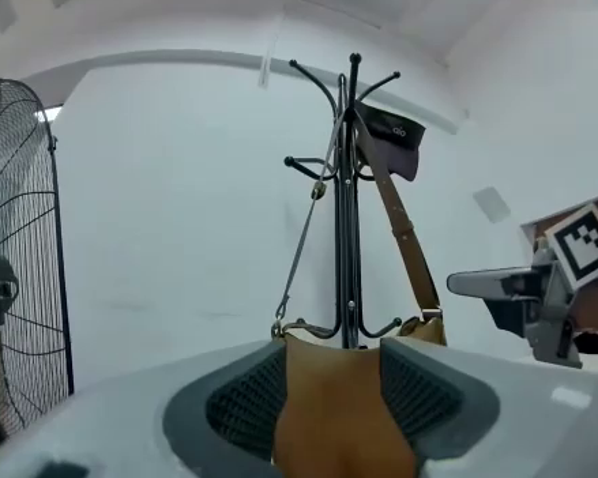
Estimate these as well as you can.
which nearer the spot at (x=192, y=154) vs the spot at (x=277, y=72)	the spot at (x=192, y=154)
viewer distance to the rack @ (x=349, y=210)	40 cm
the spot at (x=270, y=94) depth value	82 cm
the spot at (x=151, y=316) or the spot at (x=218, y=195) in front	the spot at (x=151, y=316)
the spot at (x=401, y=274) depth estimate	71 cm
